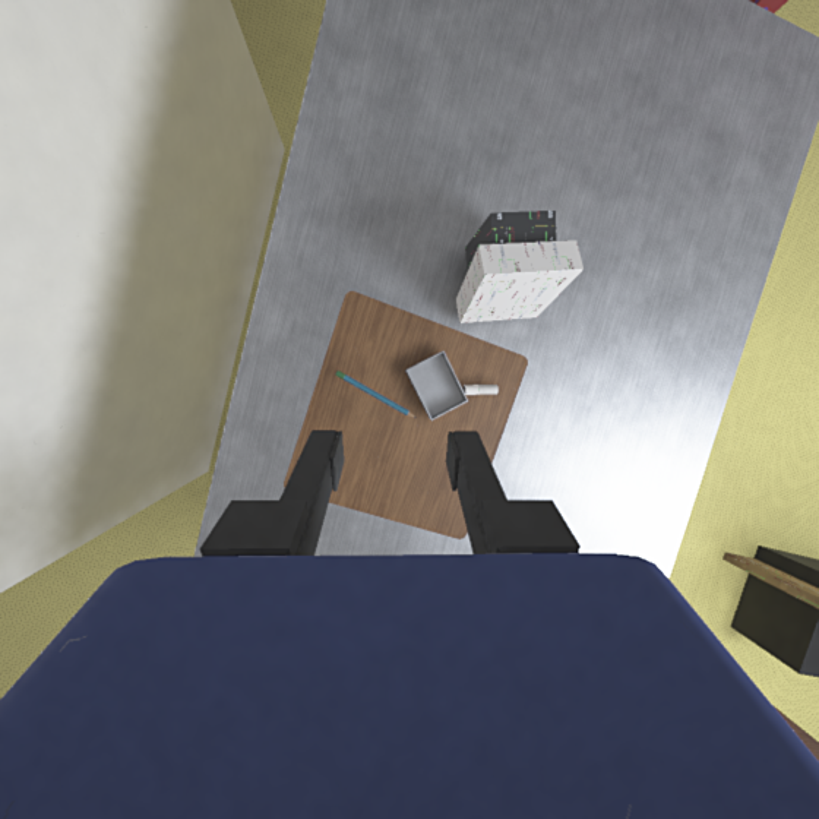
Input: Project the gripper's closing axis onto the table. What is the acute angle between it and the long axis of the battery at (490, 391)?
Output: 2 deg
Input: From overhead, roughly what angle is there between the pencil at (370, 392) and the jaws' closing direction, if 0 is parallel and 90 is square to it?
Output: 29 deg
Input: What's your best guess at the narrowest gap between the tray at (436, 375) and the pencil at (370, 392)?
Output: 0.017 m
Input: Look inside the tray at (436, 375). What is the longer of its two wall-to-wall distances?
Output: 0.078 m
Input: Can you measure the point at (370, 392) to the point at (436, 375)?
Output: 0.101 m
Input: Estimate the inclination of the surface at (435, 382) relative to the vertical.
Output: 90 deg
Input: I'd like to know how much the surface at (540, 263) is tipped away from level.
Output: 15 deg
